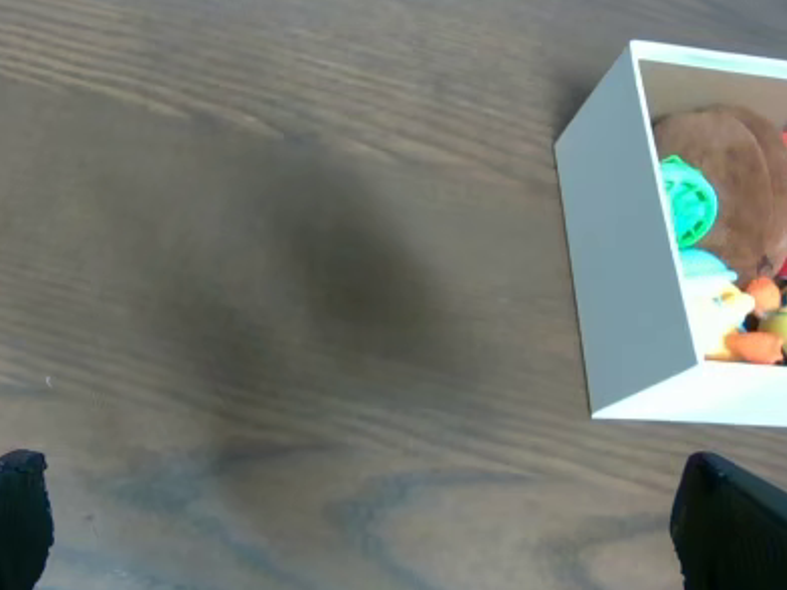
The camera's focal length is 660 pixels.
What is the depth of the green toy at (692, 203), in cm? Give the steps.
Actual size: about 4.2 cm
Opposite edges: (683, 161), (700, 236)
Size in pixels = sqrt((700 - 683)^2 + (236 - 161)^2) = 77 px
Depth = focal length * actual size / size in pixels = 660 * 4.2 / 77 = 36.0 cm
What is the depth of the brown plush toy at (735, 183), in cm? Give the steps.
Actual size: about 10.0 cm
Opposite edges: (706, 109), (772, 274)
Size in pixels = sqrt((772 - 706)^2 + (274 - 109)^2) = 178 px
Depth = focal length * actual size / size in pixels = 660 * 10.0 / 178 = 37.1 cm
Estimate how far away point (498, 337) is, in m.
0.380
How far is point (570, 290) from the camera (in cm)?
40.1
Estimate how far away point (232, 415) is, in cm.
33.8
